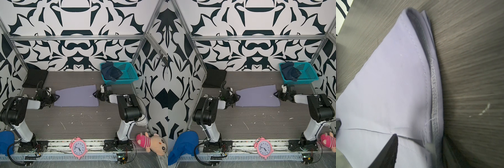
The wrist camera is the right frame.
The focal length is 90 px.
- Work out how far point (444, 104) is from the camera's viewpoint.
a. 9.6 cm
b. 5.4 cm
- a. 9.6 cm
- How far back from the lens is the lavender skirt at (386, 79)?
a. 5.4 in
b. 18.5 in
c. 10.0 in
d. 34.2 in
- a. 5.4 in
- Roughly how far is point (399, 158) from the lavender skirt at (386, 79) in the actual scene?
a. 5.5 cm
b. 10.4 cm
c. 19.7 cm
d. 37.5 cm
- b. 10.4 cm
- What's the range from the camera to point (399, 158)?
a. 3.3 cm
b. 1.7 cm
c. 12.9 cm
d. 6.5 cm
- c. 12.9 cm
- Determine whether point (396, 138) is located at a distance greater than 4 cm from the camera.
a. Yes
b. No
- a. Yes
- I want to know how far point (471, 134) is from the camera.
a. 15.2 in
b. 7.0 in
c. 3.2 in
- c. 3.2 in
